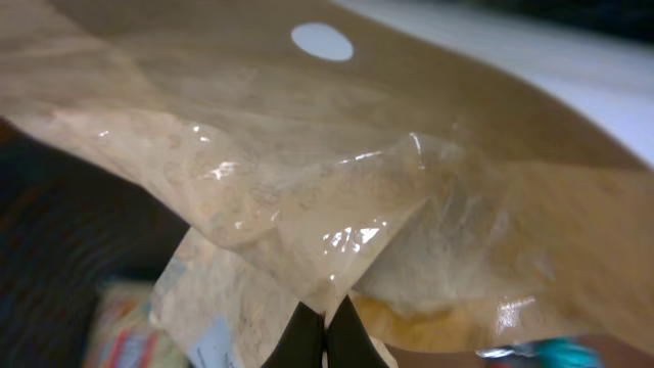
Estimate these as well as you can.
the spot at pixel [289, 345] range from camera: 6 centimeters
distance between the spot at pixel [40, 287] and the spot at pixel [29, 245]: 5 centimeters
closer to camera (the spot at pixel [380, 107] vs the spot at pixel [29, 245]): the spot at pixel [380, 107]
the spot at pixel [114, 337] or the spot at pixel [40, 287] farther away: the spot at pixel [114, 337]
